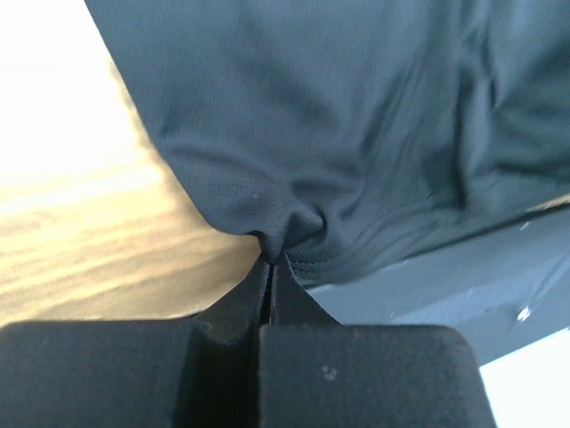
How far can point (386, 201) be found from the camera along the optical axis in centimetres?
16.6

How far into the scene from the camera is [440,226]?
0.185 meters

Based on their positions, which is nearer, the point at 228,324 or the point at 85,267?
the point at 228,324

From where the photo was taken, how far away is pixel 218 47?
0.115 meters

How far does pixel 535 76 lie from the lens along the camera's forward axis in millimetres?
163

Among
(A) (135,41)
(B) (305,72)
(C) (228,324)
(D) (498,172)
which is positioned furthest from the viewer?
(D) (498,172)

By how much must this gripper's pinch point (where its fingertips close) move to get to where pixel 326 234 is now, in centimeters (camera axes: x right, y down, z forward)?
(2.4, -1.2, 0.5)

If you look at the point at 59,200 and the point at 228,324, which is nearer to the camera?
the point at 228,324

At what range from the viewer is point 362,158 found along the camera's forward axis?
0.495 feet

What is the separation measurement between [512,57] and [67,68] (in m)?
0.176

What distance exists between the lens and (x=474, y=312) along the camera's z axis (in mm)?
238

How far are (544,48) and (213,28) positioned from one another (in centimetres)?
14.9

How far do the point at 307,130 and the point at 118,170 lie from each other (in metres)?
0.071

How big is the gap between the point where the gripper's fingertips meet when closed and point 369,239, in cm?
5.1

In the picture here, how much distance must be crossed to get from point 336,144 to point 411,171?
0.149ft

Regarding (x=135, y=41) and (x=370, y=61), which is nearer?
(x=135, y=41)

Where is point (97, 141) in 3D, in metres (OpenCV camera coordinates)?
(-0.062, -0.025, 0.113)

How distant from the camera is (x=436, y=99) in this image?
152 millimetres

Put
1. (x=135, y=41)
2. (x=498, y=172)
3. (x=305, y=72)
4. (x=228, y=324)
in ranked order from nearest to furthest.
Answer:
(x=228, y=324)
(x=135, y=41)
(x=305, y=72)
(x=498, y=172)

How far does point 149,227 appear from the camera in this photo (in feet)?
0.432

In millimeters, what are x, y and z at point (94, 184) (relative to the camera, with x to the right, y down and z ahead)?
(-66, -12, 118)

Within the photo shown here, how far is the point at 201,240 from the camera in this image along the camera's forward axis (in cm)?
14.2

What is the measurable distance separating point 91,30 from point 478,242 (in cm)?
21.3

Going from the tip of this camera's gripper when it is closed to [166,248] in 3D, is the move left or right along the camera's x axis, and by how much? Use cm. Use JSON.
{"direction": "left", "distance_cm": 4.1}

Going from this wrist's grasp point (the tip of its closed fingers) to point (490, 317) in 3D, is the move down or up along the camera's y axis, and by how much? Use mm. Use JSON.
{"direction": "down", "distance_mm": 53}

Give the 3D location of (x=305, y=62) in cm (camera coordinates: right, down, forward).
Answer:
(0.7, -5.6, 12.5)

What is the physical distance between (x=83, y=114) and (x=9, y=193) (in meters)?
0.035
